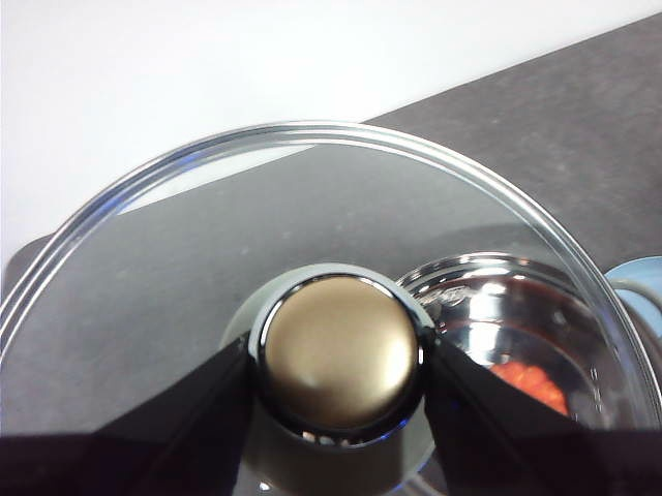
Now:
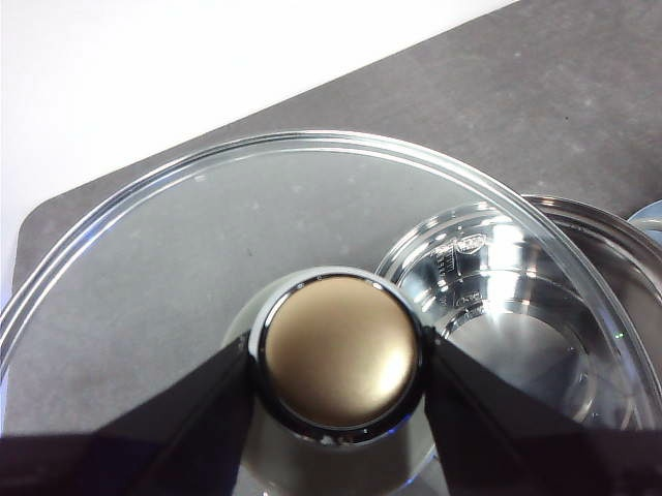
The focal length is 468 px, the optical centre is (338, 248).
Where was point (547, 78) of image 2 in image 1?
[523, 143]
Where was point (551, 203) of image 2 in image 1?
[525, 262]
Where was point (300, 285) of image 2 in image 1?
moved
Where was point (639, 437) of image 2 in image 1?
on the gripper
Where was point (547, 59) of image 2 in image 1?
[522, 126]
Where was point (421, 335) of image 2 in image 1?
on the gripper
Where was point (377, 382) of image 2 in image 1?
moved
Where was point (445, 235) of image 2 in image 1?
[428, 287]
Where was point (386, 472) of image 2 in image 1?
moved
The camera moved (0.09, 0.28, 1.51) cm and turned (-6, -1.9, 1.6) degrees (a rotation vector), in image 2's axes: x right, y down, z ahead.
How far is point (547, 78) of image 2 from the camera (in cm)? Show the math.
In image 1: (523, 143)
Lens distortion: small
With the camera's turn undone = (523, 143) rotated by (6, 1.9, -1.6) degrees = (543, 83)
Shift in y = 83 − 78 = 5 px, too small to triangulate
Depth ≈ 70.3 cm
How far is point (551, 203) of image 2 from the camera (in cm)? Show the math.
In image 1: (525, 262)
Lens distortion: small
With the camera's turn undone = (525, 262) rotated by (6, 1.9, -1.6) degrees = (543, 207)
Shift in x = 543 − 551 = -8 px, too small to triangulate
Depth ≈ 39.4 cm
